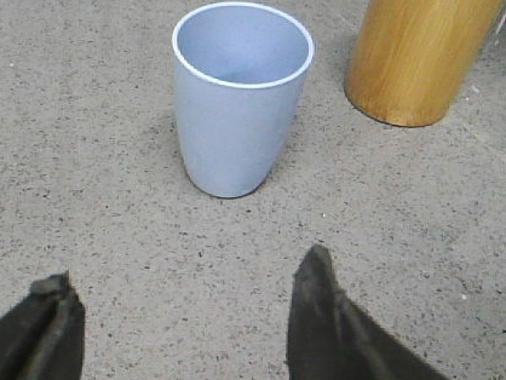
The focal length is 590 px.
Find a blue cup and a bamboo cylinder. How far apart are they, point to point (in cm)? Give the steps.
Blue cup: pixel (243, 55), depth ≈ 37.3 cm
Bamboo cylinder: pixel (435, 3), depth ≈ 37.2 cm
Difference across the image ≈ 12.3 cm
Depth difference = 37.3 - 37.2 = 0.1 cm
Distance = sqrt(difference across the image^2 + depth difference^2) = sqrt(12.3^2 + 0.1^2) = 12.3 cm
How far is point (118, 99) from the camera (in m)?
0.451
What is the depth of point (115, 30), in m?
0.510
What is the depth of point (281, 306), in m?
0.339
